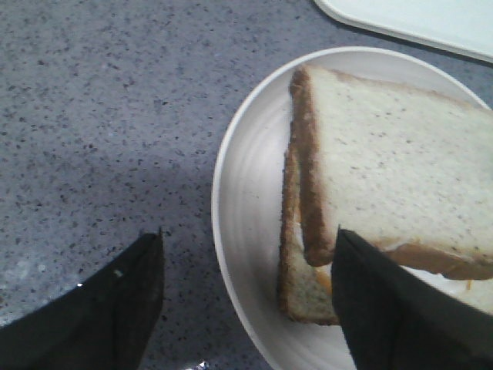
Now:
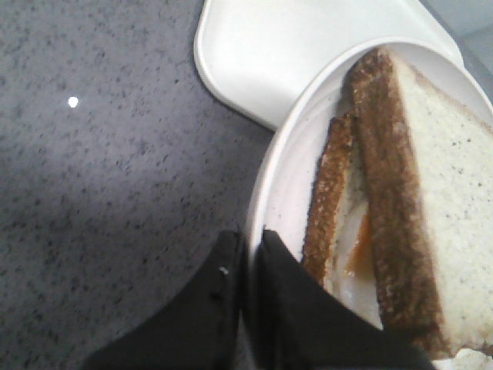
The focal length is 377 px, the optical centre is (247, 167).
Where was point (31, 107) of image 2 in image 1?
[190, 62]
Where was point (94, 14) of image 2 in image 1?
out of view
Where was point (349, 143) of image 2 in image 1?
moved
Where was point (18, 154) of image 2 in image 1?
[188, 99]
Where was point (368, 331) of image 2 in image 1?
on the gripper
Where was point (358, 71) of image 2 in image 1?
moved
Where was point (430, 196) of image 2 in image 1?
moved
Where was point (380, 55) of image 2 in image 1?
moved
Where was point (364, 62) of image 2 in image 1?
moved
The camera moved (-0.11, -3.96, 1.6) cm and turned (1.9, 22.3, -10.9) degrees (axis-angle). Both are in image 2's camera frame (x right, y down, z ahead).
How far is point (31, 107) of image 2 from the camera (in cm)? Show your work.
Same point in image 1: (190, 62)
Lens distortion: small
With the camera's turn undone = (190, 62) rotated by (-1.9, -22.3, 10.9) degrees = (48, 37)
Parallax in y = 37 - 107 = -70 px
Pixels from centre = 37 - 167 = -130 px
Depth = (focal length * move down - pixels from centre * move ahead) / parallax = (377 * (-3.96) - (-130) * 1.6) / (-70) = (-1492.92 - (-208)) / (-70) = -1284.92 / (-70) = 18.4 cm
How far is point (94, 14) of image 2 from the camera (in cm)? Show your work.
Same point in image 1: out of view, so can't triangulate
Depth by eye ≈ 21.5 cm
